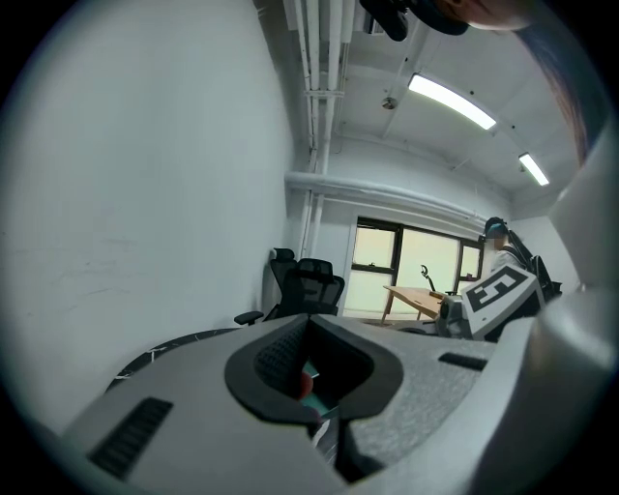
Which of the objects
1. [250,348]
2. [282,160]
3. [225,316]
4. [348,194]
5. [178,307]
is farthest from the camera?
[348,194]

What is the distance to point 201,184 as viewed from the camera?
0.564 meters

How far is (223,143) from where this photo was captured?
2.053ft

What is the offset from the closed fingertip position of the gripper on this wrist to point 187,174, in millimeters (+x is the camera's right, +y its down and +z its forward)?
(-509, -349, 355)

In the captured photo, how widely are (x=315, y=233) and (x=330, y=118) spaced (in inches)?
61.69

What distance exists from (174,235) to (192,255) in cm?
15.5

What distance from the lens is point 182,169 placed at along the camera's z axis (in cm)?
43.3

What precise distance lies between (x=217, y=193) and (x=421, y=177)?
300.5cm

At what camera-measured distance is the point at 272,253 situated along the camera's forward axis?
1.917 metres

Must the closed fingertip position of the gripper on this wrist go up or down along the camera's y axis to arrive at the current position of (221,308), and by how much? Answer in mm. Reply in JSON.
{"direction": "down", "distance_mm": 385}

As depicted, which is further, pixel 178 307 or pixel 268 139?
pixel 268 139

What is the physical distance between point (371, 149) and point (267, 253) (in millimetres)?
2371

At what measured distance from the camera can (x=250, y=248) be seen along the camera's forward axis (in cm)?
125.5

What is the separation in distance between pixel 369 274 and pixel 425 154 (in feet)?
8.488

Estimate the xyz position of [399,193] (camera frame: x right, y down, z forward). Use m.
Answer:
(1.257, -0.712, 1.745)

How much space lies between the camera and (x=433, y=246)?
243.2 centimetres

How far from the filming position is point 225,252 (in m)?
0.876

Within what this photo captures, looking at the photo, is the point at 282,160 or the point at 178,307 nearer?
the point at 178,307

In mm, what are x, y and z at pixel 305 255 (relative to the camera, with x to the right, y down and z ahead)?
(-45, 151, 2161)

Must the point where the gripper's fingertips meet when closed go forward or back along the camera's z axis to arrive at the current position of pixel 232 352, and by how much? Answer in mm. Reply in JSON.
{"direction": "back", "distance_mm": 55}

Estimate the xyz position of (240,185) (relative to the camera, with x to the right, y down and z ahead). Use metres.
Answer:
(-0.462, -0.413, 0.900)

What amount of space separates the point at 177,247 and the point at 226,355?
67.5 cm

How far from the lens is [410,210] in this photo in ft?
7.022

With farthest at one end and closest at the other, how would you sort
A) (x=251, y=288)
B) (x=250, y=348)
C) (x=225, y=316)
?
(x=251, y=288) → (x=225, y=316) → (x=250, y=348)

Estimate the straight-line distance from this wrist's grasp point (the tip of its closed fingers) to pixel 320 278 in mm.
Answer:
1137

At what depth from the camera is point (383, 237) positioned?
96.94 inches
